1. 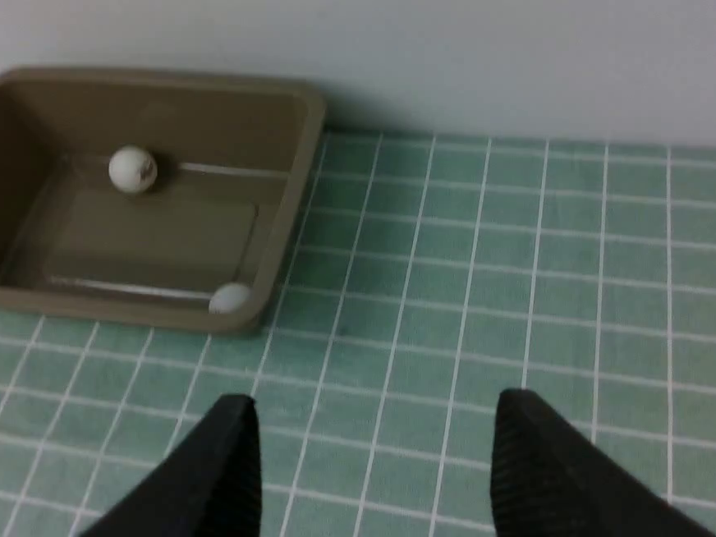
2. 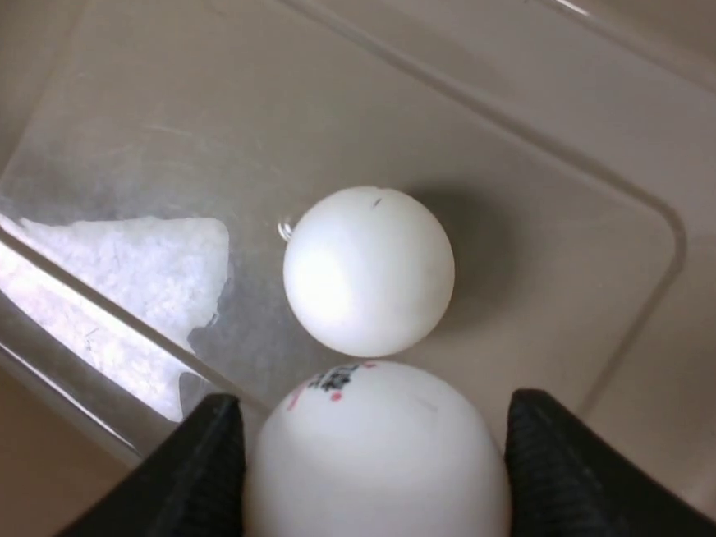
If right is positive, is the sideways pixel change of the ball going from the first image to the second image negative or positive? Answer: Positive.
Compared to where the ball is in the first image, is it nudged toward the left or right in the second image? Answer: Right.
